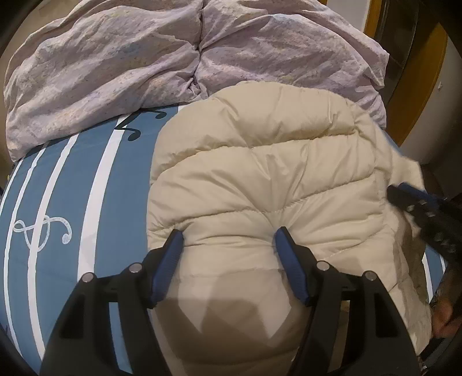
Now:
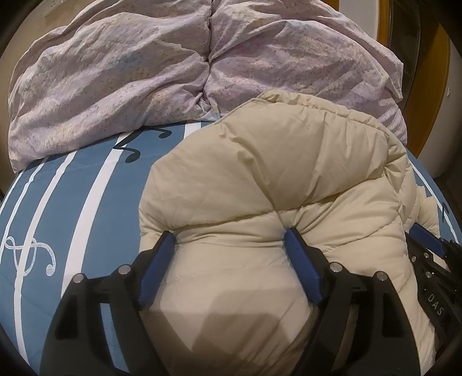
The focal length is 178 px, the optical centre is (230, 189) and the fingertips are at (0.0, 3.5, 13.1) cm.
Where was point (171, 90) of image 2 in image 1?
[166, 77]
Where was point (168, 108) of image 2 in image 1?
[164, 93]
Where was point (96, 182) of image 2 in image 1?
[103, 159]
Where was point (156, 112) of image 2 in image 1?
[153, 96]
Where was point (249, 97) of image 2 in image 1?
[234, 83]
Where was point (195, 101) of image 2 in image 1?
[187, 86]
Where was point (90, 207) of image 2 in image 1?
[100, 181]
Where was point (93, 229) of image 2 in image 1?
[105, 199]
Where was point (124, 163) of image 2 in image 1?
[127, 141]
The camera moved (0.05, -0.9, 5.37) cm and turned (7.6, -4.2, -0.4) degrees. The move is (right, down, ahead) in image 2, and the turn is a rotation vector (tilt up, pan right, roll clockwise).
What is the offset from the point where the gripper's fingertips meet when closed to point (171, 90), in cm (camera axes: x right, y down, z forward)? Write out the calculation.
Same point in image 1: (166, 77)
Lens distortion: too large to triangulate
Depth ≈ 25.8 cm
Right of the camera ≈ -10.1 cm
Down from the camera ≈ -16.8 cm
From the fingertips = (right, down, depth) − fingertips = (-10.1, -16.8, 25.8) − (0.0, 3.5, 13.1) = (-10.1, -20.3, 12.7) cm
Between the fingers? no
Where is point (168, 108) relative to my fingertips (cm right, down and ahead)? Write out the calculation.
Same point in image 1: (164, 93)
Lens distortion: too large to triangulate
Depth ≈ 26.8 cm
Right of the camera ≈ -10.5 cm
Down from the camera ≈ -13.7 cm
From the fingertips = (right, down, depth) − fingertips = (-10.5, -13.7, 26.8) − (0.0, 3.5, 13.1) = (-10.5, -17.2, 13.7) cm
Between the fingers? no
